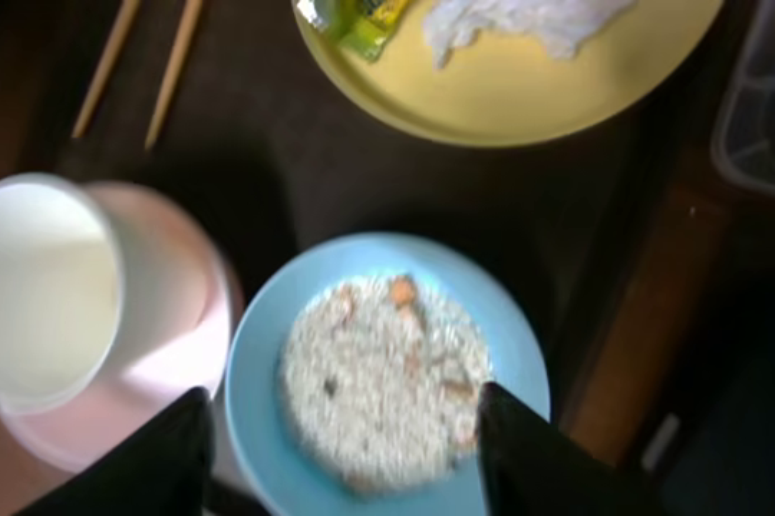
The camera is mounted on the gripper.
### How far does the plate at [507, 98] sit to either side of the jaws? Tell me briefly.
7.6 centimetres to the right, more or less.

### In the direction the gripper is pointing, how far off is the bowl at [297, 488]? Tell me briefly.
Looks like 6.0 centimetres.

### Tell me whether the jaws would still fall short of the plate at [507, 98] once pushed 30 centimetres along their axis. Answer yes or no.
no

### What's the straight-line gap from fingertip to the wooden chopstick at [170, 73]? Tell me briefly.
approx 21.5 centimetres

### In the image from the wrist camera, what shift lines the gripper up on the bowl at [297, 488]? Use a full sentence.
Move the gripper 1.6 centimetres to the left and 9.3 centimetres down.

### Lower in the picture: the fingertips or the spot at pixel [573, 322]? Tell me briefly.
The fingertips are lower in the picture.

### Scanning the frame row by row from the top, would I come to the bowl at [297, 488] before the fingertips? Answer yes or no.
No.

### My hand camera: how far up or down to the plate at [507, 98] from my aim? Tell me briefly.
Estimate: 4.9 centimetres up.

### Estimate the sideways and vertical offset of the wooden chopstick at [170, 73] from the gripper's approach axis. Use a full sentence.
The gripper should go 8.8 centimetres to the left and 5.7 centimetres up.

